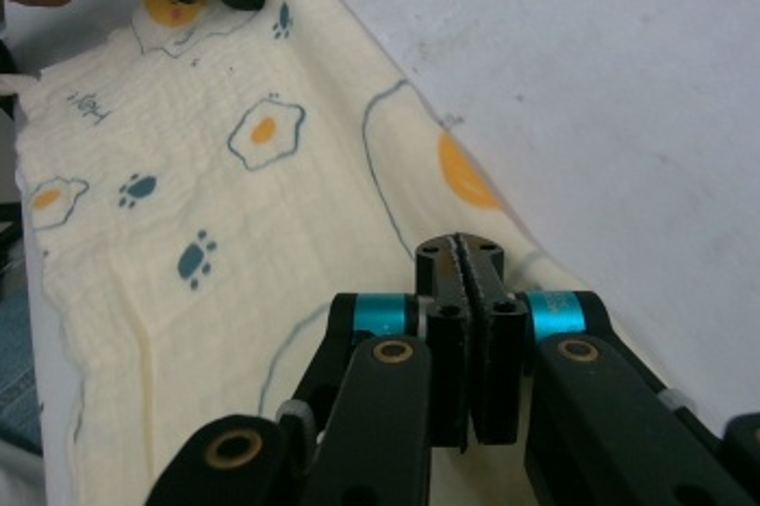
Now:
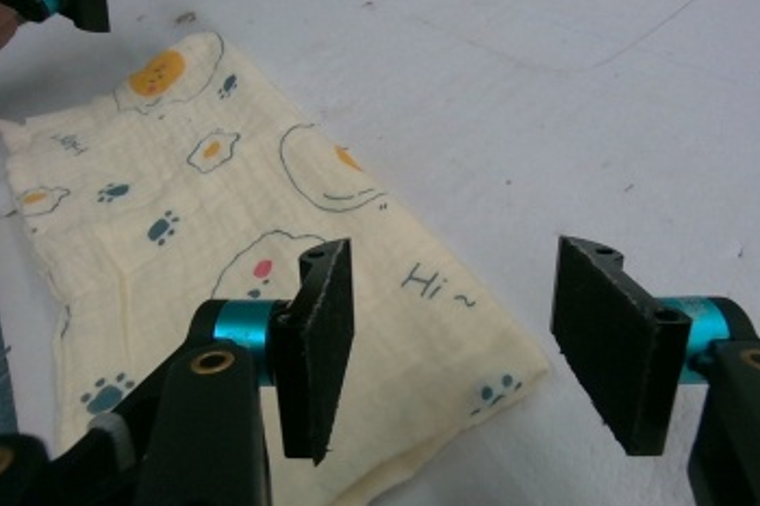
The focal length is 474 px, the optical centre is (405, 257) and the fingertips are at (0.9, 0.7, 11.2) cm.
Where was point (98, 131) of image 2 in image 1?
[121, 85]
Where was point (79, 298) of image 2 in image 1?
[94, 375]
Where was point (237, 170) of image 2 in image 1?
[302, 174]
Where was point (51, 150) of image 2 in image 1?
[67, 118]
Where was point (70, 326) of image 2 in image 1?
[83, 426]
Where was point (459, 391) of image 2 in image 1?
out of view
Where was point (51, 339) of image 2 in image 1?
[65, 440]
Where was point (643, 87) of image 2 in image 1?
out of view
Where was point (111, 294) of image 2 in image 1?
[131, 375]
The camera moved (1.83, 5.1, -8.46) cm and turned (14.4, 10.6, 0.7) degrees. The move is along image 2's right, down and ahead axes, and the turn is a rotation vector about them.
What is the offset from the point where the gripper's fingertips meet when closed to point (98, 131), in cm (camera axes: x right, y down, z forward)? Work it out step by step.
In image 1: (121, 85)
Lens distortion: small
With the camera's turn undone = (121, 85) rotated by (-14.4, -10.6, -0.7) degrees = (7, 201)
Shift in x = 7 - 98 = -91 px
Pixels from centre = 7 - 405 = -398 px
Depth = (focal length * move right - pixels from centre * move ahead) / shift = (474 * 1.83 - (-398) * (-8.46)) / (-91) = (867.42 - 3367.08) / (-91) = -2499.66 / (-91) = 27.5 cm
Right of the camera: about -18.0 cm
Down from the camera: about -7.4 cm
From the fingertips = (right, down, depth) - fingertips = (-18.0, -7.4, 27.5) - (0.9, 0.7, 11.2) = (-18.9, -8.1, 16.3) cm
Is that point where the fingertips would close? no
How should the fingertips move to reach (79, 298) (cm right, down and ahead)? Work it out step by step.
In image 1: (94, 375)
Lens distortion: small
With the camera's turn undone = (94, 375) rotated by (-14.4, -10.6, -0.7) degrees = (-98, 554)
Shift in y = 554 - 298 = 256 px
Pixels from centre = 554 - 257 = 297 px
Depth = (focal length * move down - pixels from centre * move ahead) / shift = (474 * 5.1 - 297 * (-8.46)) / 256 = (2417.4 - (-2512.62)) / 256 = 4930.02 / 256 = 19.3 cm
Right of the camera = (x - centre x) * depth / focal length = (79 - 405) * 19.3 / 474 = -13.3 cm
Down from the camera = (y - centre y) * depth / focal length = (298 - 257) * 19.3 / 474 = 1.7 cm
From the fingertips = (right, down, depth) - fingertips = (-13.3, 1.7, 19.3) - (0.9, 0.7, 11.2) = (-14.2, 1.0, 8.1) cm
Is that point where the fingertips would close? no
